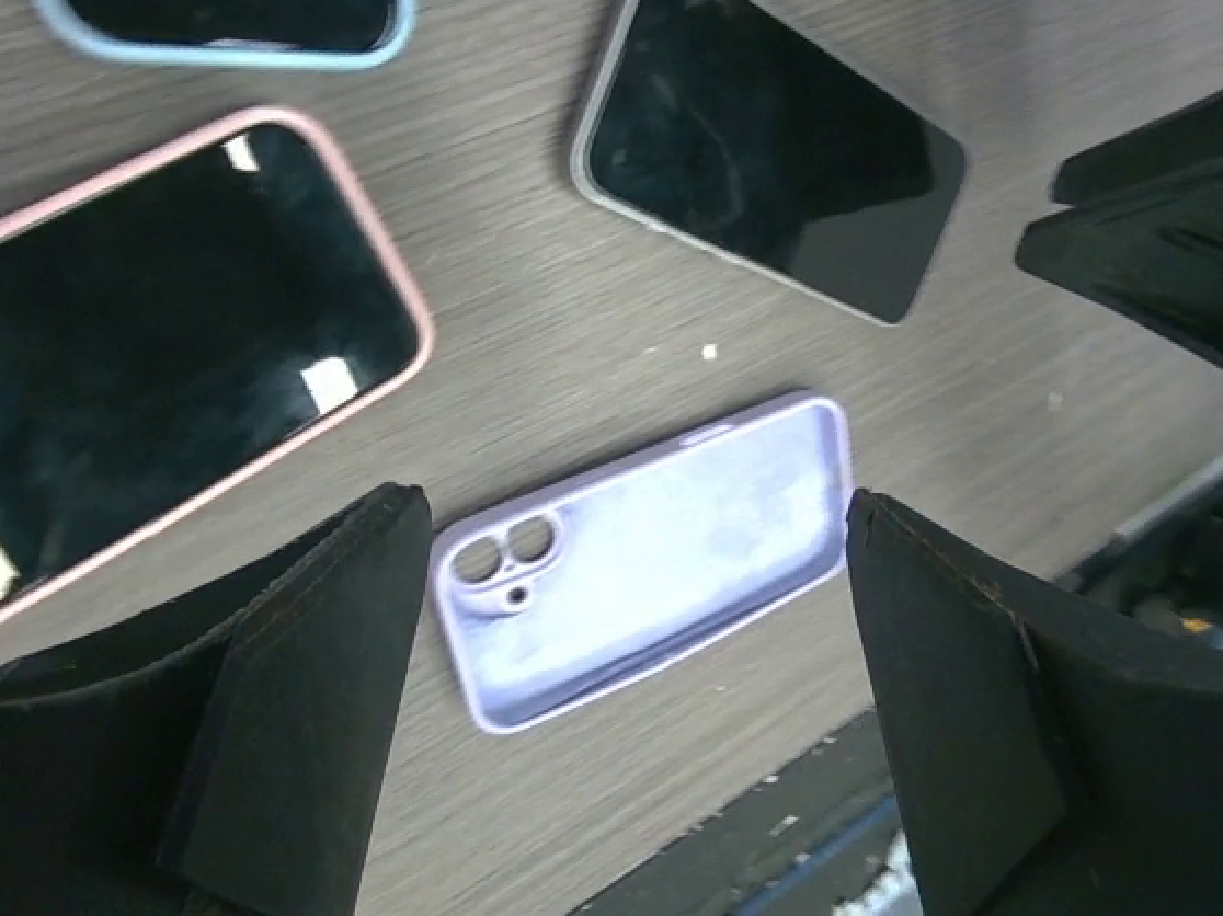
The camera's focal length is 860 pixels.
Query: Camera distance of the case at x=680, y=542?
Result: I'd say 11.6 inches.
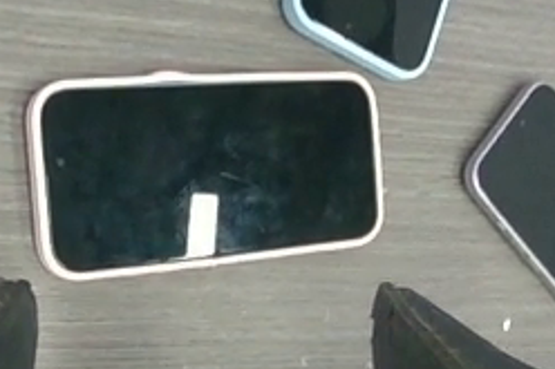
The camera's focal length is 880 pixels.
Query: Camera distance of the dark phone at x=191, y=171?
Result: I'd say 13.6 inches.
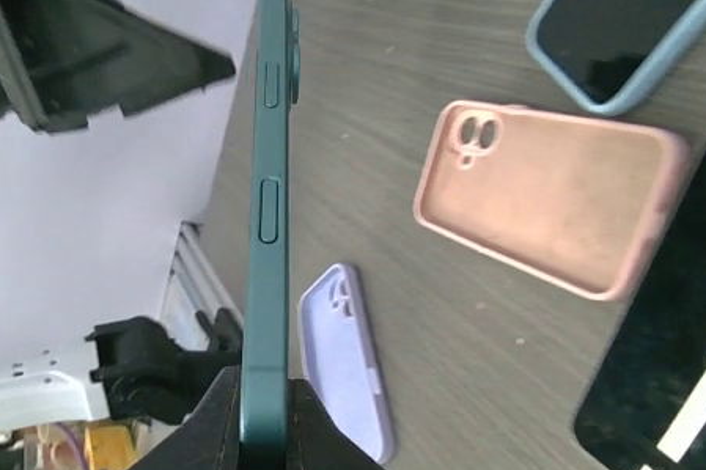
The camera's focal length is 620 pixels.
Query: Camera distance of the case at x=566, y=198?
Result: I'd say 11.7 inches.
